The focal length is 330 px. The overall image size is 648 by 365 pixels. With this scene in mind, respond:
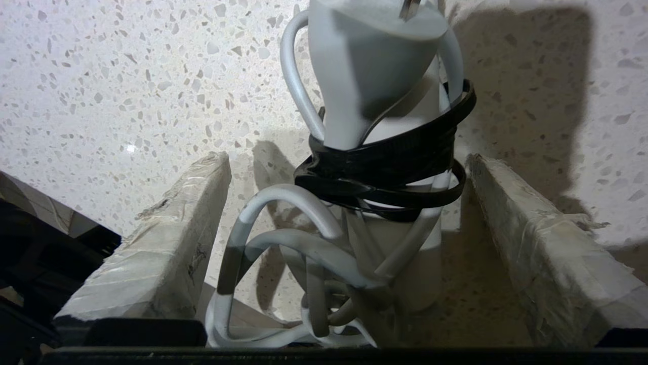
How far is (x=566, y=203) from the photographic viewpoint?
128mm

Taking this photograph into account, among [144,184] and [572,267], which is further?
[144,184]

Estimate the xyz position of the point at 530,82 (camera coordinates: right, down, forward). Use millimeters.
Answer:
(75, -36, 118)

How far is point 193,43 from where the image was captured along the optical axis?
145 mm

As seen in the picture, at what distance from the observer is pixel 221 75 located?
14.7 cm

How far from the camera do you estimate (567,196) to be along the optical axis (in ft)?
0.417

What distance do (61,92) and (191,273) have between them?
0.485 ft

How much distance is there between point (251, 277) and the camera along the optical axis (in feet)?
0.583

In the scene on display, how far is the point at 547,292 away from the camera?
0.256ft

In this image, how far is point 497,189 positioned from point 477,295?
0.230ft

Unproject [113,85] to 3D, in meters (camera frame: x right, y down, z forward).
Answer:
(-0.104, -0.047, 0.160)

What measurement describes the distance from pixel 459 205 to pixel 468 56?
2.34 inches

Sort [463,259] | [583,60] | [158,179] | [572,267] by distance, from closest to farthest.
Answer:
[572,267], [583,60], [463,259], [158,179]

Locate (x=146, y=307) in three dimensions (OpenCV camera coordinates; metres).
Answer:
(-0.036, 0.025, 0.065)

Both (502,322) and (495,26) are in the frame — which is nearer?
(495,26)

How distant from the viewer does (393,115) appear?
8.7cm

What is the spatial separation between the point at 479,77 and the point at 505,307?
10.3cm

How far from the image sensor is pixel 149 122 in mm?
162

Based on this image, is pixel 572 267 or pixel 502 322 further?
pixel 502 322

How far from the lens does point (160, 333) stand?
6.1 cm

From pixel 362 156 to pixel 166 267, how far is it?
5.7 cm

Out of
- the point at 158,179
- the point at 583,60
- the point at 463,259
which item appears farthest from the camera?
the point at 158,179
